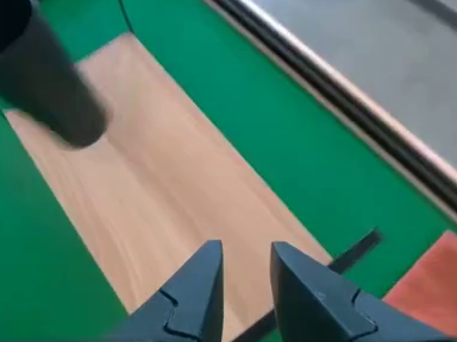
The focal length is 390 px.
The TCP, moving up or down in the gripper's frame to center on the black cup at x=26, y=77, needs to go 3.5 cm up.
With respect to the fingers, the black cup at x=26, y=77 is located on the left.
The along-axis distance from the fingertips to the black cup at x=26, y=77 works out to 20.0 cm.
